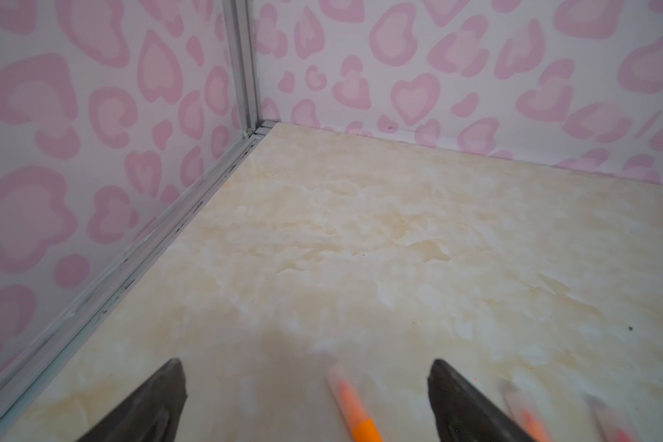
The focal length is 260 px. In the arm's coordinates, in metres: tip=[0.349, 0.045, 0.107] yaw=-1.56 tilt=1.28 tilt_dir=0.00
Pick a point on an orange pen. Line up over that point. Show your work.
Orange pen: at (362, 428)
Spot straight below the gripper: (298, 435)
Offset right in the picture ≈ 0.039 m
Offset up in the picture ≈ 0.001 m
Picture right, in the arm's axes = (cos(yaw), sin(yaw)) = (cos(-1.56), sin(-1.56)) = (0.011, -1.000)
Picture up, in the arm's axes = (-sin(yaw), cos(yaw)) = (1.000, 0.011)
Move = offset right × picture right + offset up × picture up = 0.039 × (0.011, -1.000) + 0.001 × (1.000, 0.011) = (0.001, -0.039) m
Target = tip + move = (0.349, 0.045) + (0.001, -0.039) = (0.350, 0.006) m
Length of the move = √(0.001² + (-0.039)²) = 0.039 m
Lined up to begin with (within 0.02 m)? 0.039 ≥ 0.02, so no
